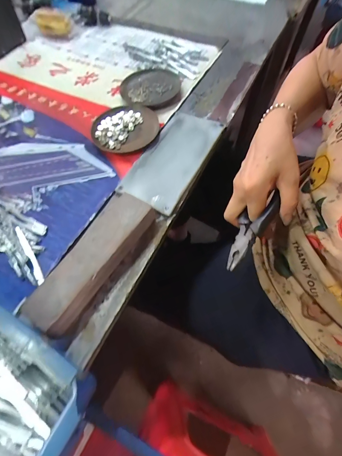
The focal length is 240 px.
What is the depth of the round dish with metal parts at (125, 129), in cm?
40.9
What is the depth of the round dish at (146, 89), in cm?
45.7
